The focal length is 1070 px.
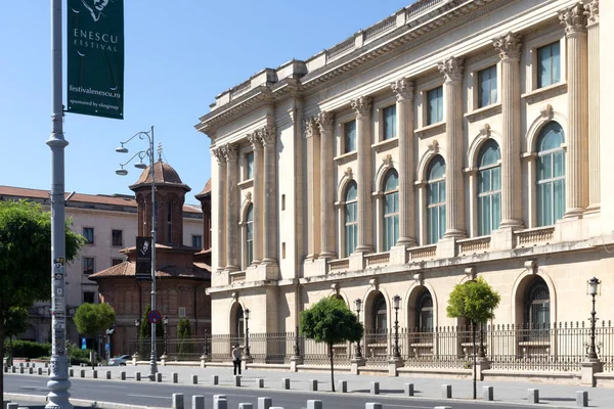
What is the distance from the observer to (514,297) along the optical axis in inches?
1748

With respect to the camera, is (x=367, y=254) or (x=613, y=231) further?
(x=367, y=254)

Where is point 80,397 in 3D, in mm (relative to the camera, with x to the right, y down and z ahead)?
(-7543, 6419, 35656)

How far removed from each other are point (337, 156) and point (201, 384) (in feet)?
60.3

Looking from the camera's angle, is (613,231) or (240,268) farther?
(240,268)

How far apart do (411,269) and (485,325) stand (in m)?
6.06

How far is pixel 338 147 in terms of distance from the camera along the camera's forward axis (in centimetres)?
5941

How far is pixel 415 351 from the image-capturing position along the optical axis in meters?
50.5

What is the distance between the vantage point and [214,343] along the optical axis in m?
69.1

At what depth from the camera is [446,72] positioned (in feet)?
163

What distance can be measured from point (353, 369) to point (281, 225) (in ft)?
44.9

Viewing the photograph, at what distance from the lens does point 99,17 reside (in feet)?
60.1

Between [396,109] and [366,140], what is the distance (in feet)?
9.83

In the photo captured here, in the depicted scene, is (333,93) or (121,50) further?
(333,93)

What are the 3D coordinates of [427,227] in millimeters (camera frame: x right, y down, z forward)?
(5835, 1117, 52000)

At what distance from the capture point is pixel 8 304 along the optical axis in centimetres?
2733

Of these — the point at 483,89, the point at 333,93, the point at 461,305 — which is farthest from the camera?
the point at 333,93

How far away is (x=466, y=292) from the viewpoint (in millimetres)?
36594

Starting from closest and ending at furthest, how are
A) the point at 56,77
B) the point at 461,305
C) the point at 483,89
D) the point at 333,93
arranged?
the point at 56,77 → the point at 461,305 → the point at 483,89 → the point at 333,93

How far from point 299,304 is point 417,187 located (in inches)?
483

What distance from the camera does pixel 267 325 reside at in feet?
207

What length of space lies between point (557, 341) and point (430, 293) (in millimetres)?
10068

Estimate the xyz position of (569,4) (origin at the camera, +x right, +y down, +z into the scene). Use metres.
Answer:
(10.35, -7.89, 42.25)
